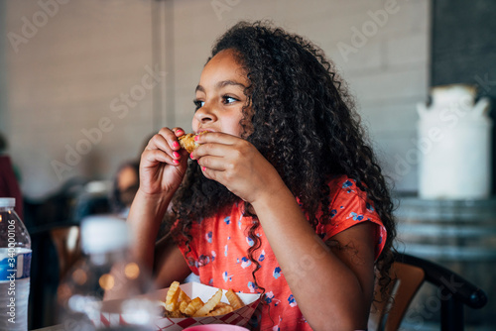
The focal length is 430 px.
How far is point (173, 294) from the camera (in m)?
0.677
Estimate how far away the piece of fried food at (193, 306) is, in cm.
66.6
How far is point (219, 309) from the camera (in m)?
0.661
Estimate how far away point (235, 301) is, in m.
0.715
